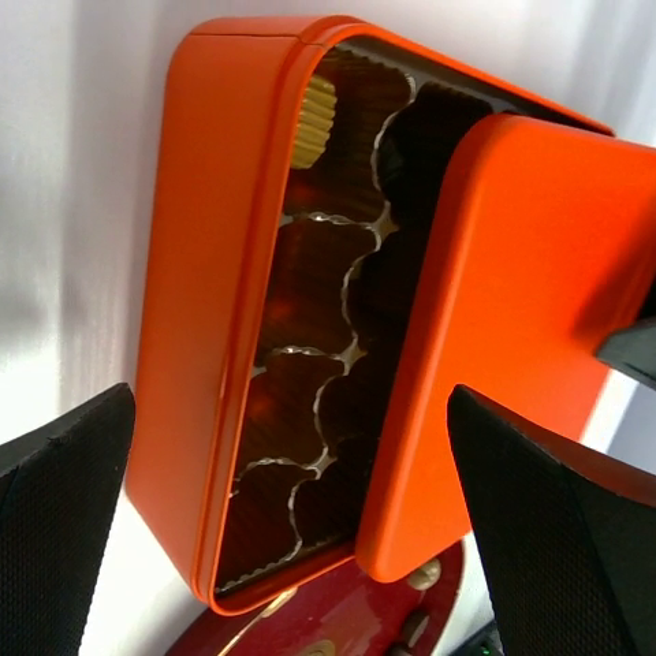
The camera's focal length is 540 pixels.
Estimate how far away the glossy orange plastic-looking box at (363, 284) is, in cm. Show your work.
Real size ≈ 18.1 cm
Opposite edges: (224, 612), (458, 63)
Size in pixels = √((458 - 224)² + (612 - 63)²) = 597 px
Depth = focal length · real size / size in pixels = 540 · 18.1 / 597 = 16.4 cm
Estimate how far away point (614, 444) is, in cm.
77.0
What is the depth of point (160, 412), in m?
0.17
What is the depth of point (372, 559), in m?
0.20
